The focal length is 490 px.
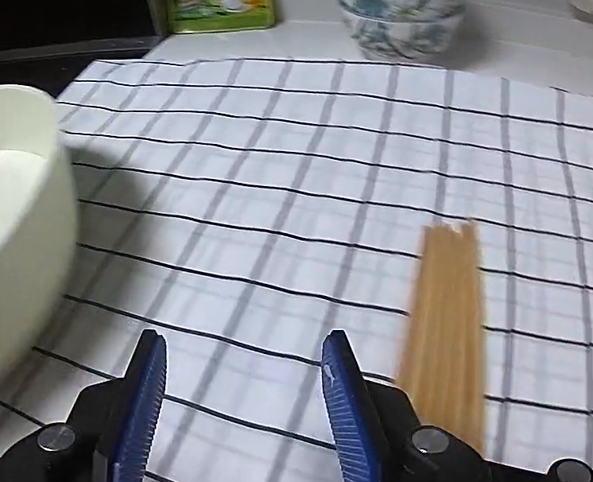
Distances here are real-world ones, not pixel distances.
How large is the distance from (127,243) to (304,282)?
11.6cm

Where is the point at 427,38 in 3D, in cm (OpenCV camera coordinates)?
(11.5, -17.0, 38.2)

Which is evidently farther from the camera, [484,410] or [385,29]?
[385,29]

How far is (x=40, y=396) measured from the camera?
0.218 meters

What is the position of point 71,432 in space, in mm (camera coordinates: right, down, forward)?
(-38, 34, 74)

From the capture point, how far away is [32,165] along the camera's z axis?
323 millimetres

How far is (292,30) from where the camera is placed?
1.669 ft

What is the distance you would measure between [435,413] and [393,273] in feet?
0.278

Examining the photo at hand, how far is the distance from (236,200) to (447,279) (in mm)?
142

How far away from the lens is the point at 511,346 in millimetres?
224

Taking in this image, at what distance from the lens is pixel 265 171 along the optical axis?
1.083ft

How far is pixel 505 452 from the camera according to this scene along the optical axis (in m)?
0.187

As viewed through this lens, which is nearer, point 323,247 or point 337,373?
point 337,373

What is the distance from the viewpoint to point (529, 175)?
0.310 metres

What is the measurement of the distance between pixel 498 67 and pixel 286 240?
0.981 feet

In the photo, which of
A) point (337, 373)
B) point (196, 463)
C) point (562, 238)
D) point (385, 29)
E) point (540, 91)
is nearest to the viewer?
point (337, 373)

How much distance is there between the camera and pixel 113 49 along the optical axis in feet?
1.747

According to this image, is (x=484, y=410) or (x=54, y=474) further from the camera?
(x=484, y=410)

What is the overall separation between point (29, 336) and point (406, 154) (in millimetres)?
266

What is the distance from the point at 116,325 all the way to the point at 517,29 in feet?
1.570

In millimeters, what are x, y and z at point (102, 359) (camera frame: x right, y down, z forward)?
(-99, 62, 234)

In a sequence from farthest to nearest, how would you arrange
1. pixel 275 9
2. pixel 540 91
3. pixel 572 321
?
pixel 275 9 → pixel 540 91 → pixel 572 321

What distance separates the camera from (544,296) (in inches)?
9.54
